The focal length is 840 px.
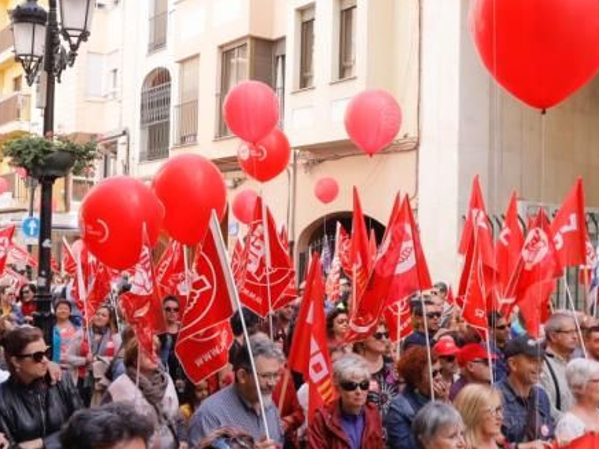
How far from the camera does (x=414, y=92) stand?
18837 mm

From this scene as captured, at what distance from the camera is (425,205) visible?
17997 millimetres

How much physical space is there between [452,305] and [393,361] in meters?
4.24

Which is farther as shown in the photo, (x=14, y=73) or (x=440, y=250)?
(x=14, y=73)

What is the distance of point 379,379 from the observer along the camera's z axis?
742cm

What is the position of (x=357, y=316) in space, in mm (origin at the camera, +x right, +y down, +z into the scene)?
(533, 847, 7701)

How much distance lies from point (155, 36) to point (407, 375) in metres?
24.1

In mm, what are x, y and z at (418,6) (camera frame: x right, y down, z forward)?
(2620, -4800, 19001)

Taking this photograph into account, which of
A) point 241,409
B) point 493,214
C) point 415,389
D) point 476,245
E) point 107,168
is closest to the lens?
point 241,409

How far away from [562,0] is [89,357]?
228 inches

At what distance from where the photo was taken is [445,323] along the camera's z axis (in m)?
10.9

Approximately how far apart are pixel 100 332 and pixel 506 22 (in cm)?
619

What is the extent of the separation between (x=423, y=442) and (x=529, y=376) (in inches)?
73.1

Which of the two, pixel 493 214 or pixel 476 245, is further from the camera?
pixel 493 214

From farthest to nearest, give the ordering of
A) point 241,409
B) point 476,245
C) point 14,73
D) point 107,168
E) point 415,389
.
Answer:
point 14,73, point 107,168, point 476,245, point 415,389, point 241,409

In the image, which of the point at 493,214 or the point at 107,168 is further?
the point at 107,168

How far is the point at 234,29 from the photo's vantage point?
76.5ft

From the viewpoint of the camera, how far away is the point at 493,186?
17.9 m

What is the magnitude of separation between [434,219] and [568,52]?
1243 centimetres

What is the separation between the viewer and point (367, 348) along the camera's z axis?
7.27 metres

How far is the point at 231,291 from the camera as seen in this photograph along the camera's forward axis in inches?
193

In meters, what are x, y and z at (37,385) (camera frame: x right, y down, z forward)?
(-1.45, 0.89, 4.64)

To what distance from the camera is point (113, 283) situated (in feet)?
35.8
